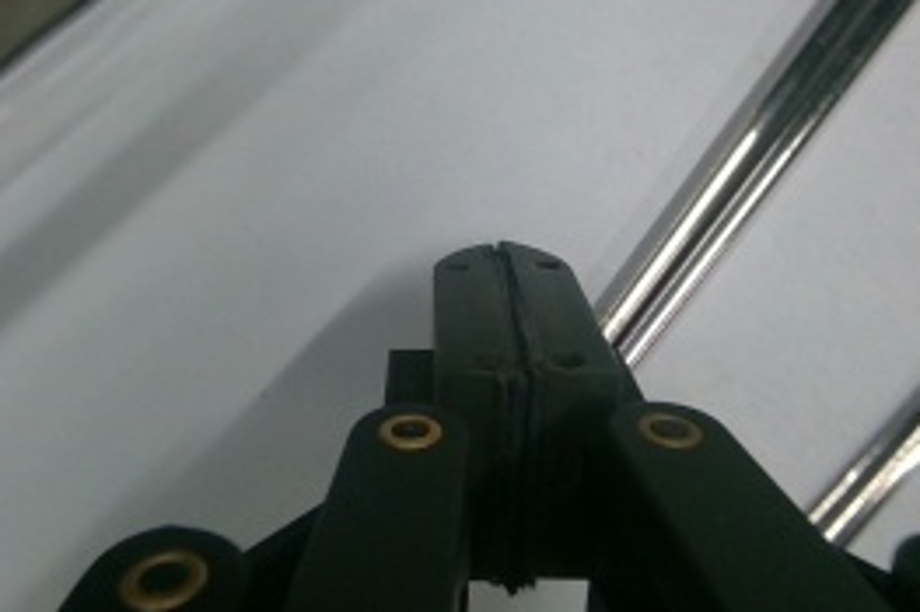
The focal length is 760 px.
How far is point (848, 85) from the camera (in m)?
0.14
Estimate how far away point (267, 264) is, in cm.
11.4
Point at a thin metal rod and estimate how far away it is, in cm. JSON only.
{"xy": [718, 197], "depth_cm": 12.6}
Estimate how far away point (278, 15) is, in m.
0.13
